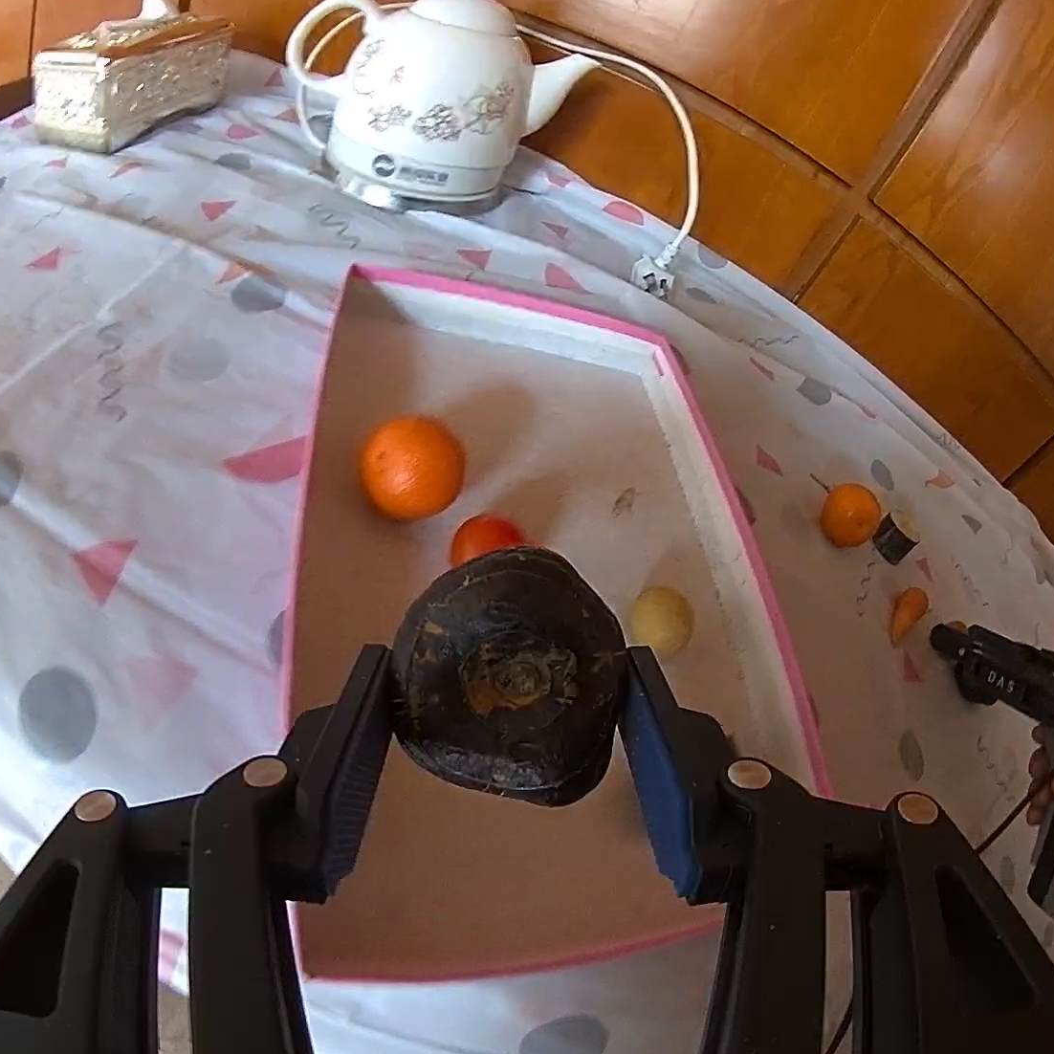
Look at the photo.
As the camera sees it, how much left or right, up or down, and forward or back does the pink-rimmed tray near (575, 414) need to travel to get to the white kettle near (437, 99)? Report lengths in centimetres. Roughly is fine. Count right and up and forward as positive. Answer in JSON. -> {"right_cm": -8, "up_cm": 23, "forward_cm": 3}
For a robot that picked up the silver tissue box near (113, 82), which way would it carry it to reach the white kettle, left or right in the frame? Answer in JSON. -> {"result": "right"}
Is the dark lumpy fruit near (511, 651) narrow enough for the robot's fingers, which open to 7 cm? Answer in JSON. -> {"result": true}
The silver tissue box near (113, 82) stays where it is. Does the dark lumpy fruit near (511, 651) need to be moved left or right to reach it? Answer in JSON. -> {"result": "left"}
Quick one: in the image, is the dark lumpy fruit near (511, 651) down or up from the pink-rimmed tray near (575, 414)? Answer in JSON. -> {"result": "down"}
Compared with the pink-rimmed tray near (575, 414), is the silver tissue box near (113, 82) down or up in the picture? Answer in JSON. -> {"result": "up"}
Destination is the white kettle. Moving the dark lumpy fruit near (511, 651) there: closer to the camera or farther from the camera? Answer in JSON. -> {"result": "farther"}
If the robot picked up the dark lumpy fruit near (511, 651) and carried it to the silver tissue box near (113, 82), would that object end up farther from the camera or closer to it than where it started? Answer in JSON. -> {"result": "farther"}
